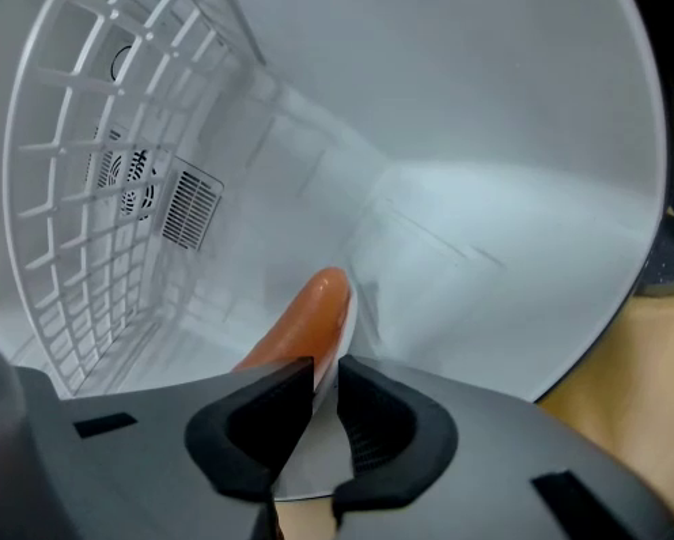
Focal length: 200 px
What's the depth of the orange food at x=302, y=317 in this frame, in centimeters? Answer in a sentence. The camera is separated from the orange food at x=302, y=317 by 12.9 cm.
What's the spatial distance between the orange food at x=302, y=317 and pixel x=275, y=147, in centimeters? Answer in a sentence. Measured in 3D, the distance from the orange food at x=302, y=317 to pixel x=275, y=147 is 16.6 cm.
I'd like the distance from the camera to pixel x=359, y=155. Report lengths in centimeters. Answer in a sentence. Pixel x=359, y=155 sits 19.1 cm from the camera.
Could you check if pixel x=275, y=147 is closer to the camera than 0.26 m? Yep.
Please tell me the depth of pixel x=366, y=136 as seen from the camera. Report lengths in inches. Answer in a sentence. The camera is separated from pixel x=366, y=136 by 6.8 in.
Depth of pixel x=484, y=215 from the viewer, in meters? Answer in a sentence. From where the picture was taken, pixel x=484, y=215 is about 0.087 m away.
